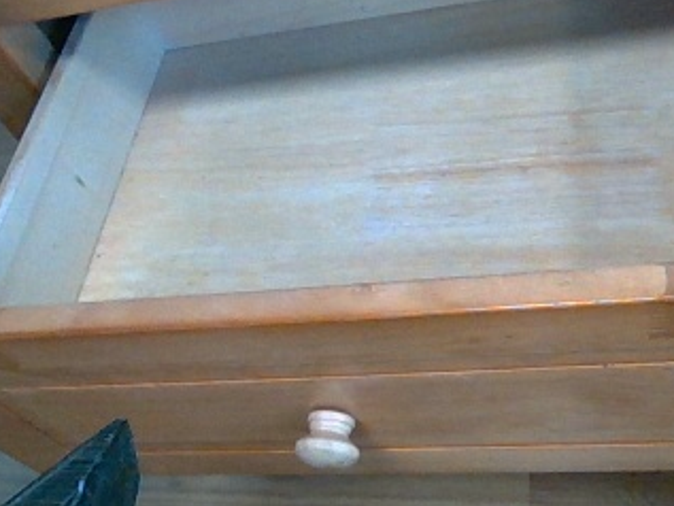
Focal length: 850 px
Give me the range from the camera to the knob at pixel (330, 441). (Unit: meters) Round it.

0.32 m

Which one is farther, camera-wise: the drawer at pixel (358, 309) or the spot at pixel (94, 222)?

the spot at pixel (94, 222)

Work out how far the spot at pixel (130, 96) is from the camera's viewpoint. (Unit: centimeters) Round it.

53 cm

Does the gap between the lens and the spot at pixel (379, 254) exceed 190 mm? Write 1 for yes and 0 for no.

1

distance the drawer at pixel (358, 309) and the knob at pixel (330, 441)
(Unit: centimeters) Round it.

7 cm

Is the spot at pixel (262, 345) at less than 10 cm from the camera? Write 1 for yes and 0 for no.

0

